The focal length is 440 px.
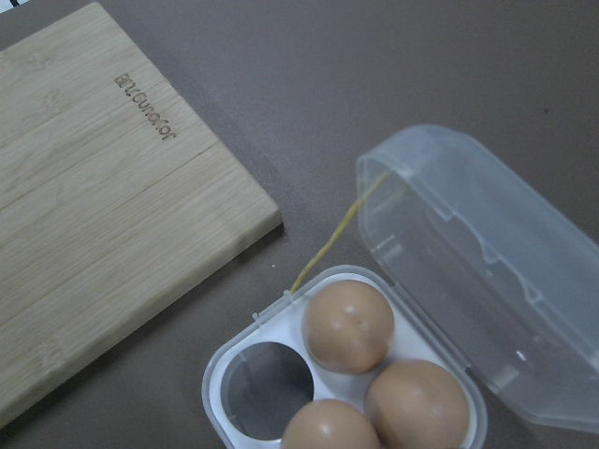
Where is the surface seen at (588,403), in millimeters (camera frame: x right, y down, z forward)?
(104, 64, 156)

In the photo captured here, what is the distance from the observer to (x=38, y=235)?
255 millimetres

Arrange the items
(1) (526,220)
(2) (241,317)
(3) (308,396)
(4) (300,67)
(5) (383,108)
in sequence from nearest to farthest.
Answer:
1. (1) (526,220)
2. (3) (308,396)
3. (2) (241,317)
4. (5) (383,108)
5. (4) (300,67)

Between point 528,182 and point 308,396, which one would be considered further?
point 528,182

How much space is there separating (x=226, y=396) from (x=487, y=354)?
0.425 ft

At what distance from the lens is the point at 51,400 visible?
0.231m

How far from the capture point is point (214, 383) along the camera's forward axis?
201 millimetres

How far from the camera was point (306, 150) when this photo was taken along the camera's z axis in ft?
0.954

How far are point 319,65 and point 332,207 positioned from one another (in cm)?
11.9

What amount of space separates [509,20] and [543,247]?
29.5cm

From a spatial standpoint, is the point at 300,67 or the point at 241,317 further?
the point at 300,67

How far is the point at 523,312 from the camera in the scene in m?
0.183

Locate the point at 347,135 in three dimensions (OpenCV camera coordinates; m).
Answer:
(0.032, -0.062, 0.294)

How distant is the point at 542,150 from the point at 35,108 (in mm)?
340

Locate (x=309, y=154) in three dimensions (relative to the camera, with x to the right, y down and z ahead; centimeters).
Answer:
(0.6, -4.8, 28.9)

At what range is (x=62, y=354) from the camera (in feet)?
0.739

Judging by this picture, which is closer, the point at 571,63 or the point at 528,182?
the point at 528,182

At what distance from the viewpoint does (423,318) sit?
8.11 inches

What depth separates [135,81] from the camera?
301 mm

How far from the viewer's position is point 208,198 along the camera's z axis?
260 mm

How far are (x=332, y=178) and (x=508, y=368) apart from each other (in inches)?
5.86

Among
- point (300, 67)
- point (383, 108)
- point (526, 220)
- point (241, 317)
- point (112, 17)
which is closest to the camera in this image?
point (526, 220)

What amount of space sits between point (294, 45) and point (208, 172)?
13.4 cm
